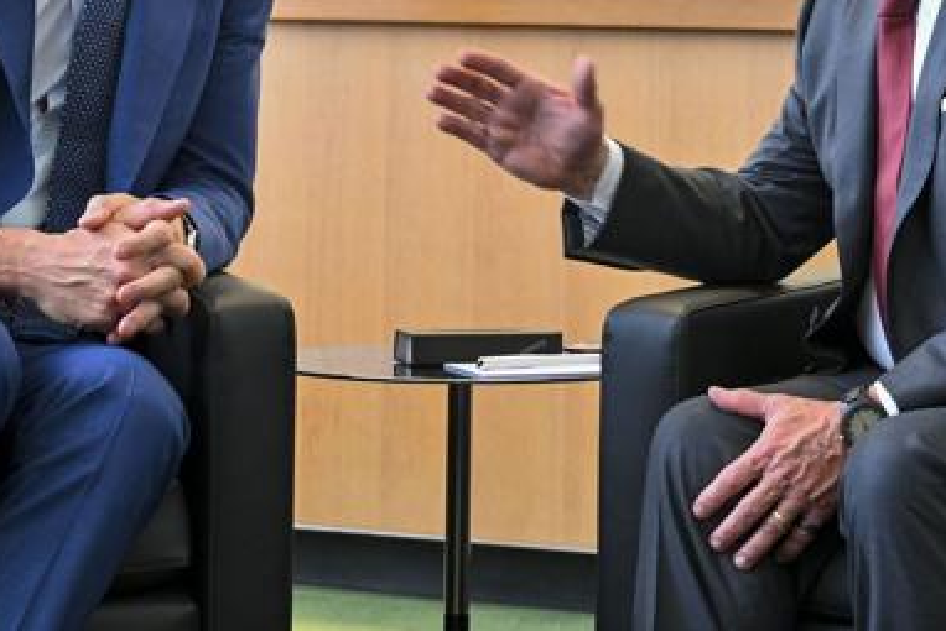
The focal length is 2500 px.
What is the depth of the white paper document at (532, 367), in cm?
322.5
